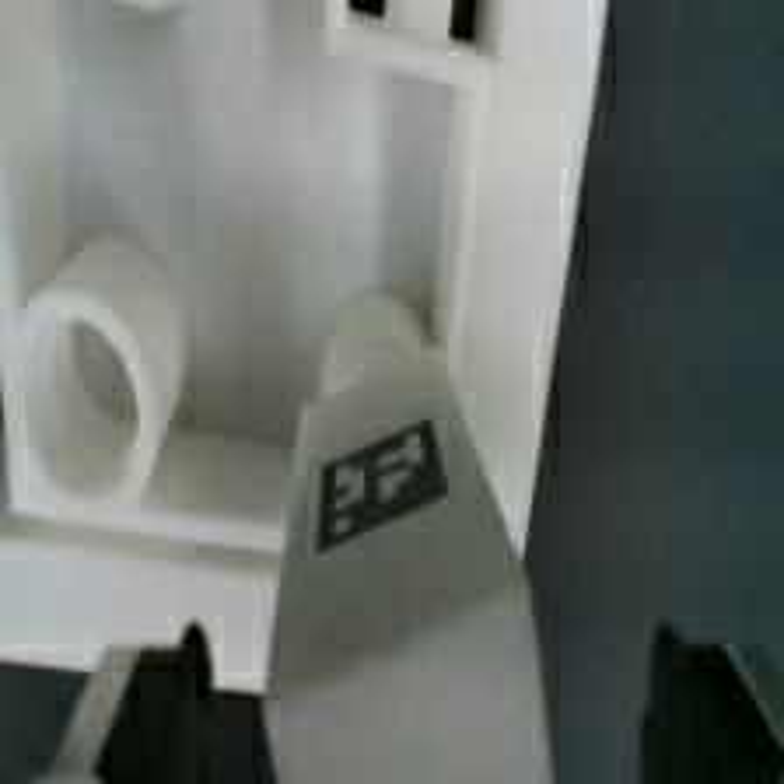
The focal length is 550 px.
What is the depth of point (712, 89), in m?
0.150
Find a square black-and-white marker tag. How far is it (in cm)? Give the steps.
Location: (383, 484)
Edges: (310, 515), (441, 457)
Span in pixels = √((441 - 310)² + (515 - 457)²) = 143 px
Real span ≈ 2.4 cm
Depth = focal length · real span / span in pixels = 550 · 2.4 / 143 = 9.2 cm
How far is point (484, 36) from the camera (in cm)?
12.6
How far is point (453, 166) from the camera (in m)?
0.138
